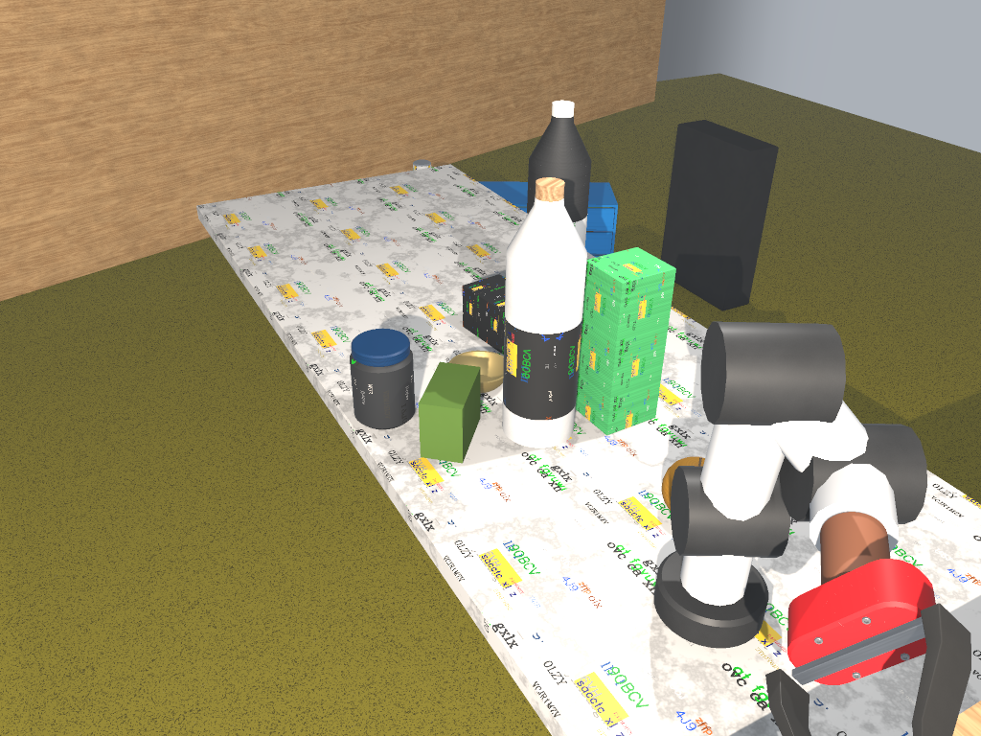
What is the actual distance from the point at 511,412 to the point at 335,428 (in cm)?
173.2

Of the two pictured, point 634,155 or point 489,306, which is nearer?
point 489,306

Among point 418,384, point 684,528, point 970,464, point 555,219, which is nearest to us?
point 684,528

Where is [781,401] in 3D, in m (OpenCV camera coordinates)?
(0.205, 0.023, 0.600)

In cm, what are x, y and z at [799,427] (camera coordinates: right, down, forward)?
(22.4, 4.3, 61.7)

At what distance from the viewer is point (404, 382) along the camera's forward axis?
3.319 ft

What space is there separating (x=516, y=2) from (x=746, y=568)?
458.6cm

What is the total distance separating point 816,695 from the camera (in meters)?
0.721

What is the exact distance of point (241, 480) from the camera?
2435 millimetres

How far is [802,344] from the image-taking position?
602 mm

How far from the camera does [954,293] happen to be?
11.528 feet

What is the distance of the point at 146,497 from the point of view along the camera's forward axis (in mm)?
2366

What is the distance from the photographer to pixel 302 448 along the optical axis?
2.569 meters

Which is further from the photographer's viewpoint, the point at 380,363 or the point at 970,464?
the point at 970,464

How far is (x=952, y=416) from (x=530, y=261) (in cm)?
237.7

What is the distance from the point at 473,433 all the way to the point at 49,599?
1.531 meters

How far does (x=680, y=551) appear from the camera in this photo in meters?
0.731
